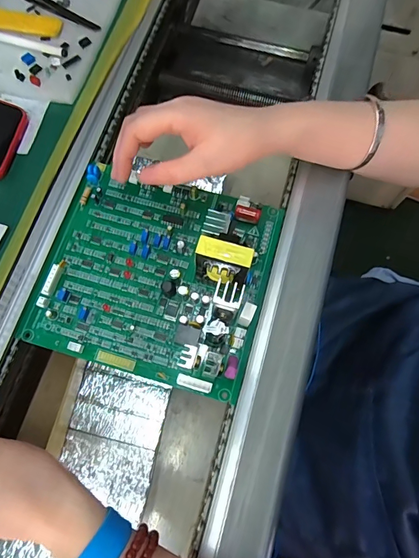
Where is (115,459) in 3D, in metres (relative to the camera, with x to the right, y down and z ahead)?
(-0.093, 0.179, 0.365)

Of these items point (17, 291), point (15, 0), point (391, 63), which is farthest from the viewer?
point (391, 63)

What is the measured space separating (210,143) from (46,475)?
0.250 metres

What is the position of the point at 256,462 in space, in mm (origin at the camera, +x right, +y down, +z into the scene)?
(33, 131, 267)

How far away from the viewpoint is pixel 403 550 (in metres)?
0.316

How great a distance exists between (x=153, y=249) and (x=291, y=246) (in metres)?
0.119

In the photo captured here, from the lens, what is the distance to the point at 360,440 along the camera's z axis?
0.361m

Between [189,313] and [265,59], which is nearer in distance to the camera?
[189,313]

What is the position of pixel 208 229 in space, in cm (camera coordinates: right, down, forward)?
(-0.1, -4.4, 34.2)

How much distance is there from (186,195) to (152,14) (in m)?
0.227

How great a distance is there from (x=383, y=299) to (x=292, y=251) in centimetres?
17.4

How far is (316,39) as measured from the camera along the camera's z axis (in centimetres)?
56.5

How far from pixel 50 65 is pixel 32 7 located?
8.2cm

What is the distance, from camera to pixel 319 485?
15.35 inches

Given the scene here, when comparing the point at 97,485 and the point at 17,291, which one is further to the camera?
the point at 97,485

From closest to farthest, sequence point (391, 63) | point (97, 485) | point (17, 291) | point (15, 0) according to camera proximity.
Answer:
point (17, 291), point (97, 485), point (15, 0), point (391, 63)

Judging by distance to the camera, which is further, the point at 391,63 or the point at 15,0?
the point at 391,63

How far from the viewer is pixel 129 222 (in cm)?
34.3

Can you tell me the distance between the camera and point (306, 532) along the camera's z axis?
390 mm

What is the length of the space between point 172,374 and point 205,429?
0.385 feet

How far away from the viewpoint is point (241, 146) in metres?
0.294

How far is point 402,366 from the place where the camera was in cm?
35.2

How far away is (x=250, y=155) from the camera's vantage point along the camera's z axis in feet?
0.981
